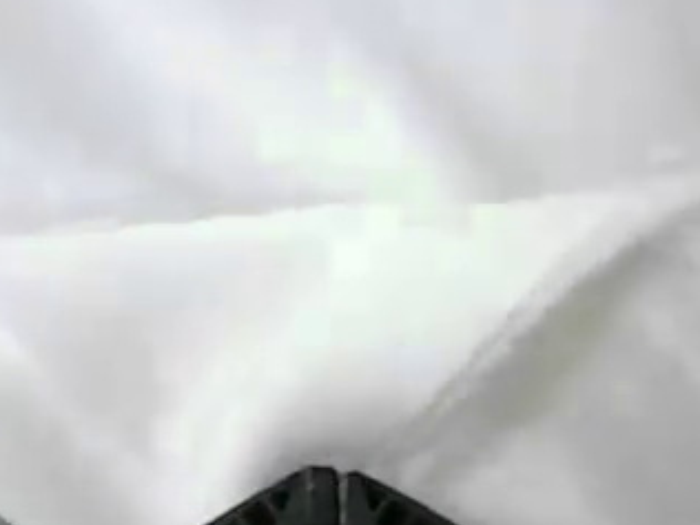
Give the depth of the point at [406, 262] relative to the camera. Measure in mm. Estimated at 139 millimeters.
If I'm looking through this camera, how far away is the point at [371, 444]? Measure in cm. Depth: 13.5 centimeters.
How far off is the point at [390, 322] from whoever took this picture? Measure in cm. The camera is 13.6 centimeters from the point at [390, 322].
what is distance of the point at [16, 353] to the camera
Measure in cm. The depth is 13.7 centimeters.
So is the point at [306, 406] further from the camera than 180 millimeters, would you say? no
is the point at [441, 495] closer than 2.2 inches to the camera no
